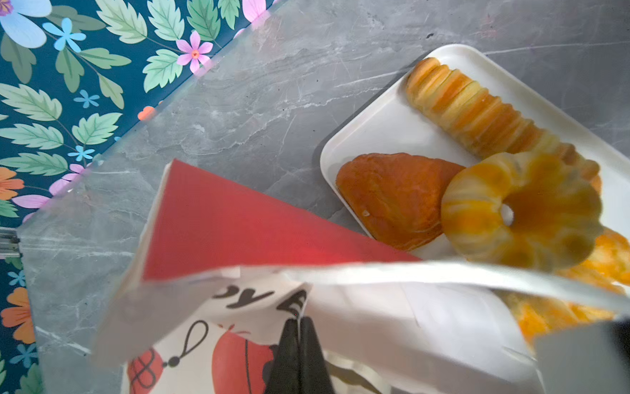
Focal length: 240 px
In this picture, how far from the camera is pixel (440, 200)? Round it.
23 cm
Depth of pixel (55, 68) from the viewer? Round it.
29 cm
Which one's further back, pixel (54, 338) or pixel (502, 185)?
pixel (54, 338)
Checking: how far is pixel (18, 363) from my camera right now? Round it.
35 cm
Please tell me the depth of pixel (548, 330) as seen from the camera. Round it.
20 cm
Tell me if pixel (471, 58) is beyond 48 cm from the camera.
no
Measure the straight-line distance from pixel (502, 185) to pixel (55, 68). Round it.
51 cm
